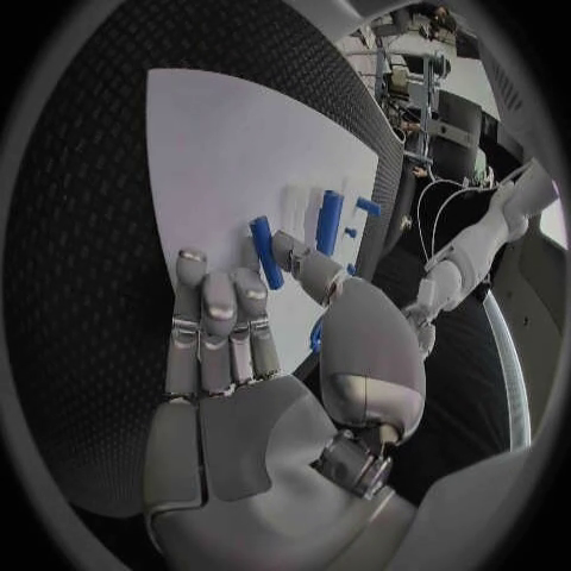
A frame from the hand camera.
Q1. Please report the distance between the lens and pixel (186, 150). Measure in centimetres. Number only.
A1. 7.6

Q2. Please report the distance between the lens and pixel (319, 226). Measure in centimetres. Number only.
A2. 17.5

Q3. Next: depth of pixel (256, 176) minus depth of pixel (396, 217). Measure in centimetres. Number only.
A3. -95.5

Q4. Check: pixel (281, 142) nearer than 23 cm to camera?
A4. yes

